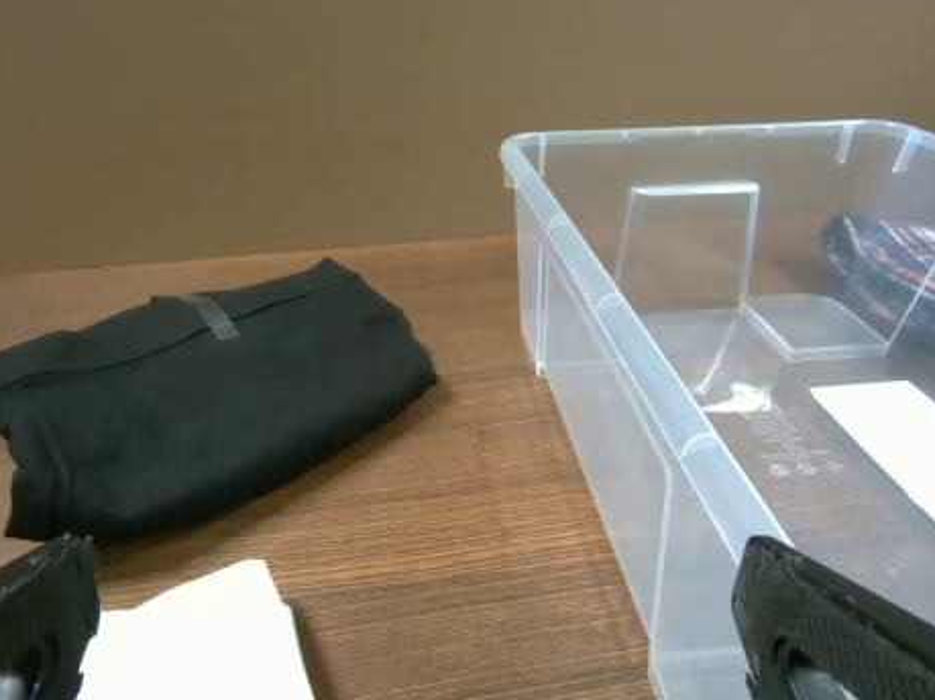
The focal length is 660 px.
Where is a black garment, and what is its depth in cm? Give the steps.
Position in the image: (159, 416)
Endpoints: (17, 464), (409, 332)
Apparent size = √((409 − 17)² + (464 − 332)²) = 414 px
Real size ≈ 22.2 cm
Distance = focal length × real size / apparent size = 660 × 22.2 / 414 = 35.4 cm
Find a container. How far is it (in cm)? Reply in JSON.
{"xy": [726, 294], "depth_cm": 49.2}
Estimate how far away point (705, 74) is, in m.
0.576
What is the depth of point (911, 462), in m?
0.350
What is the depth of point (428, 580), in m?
0.299
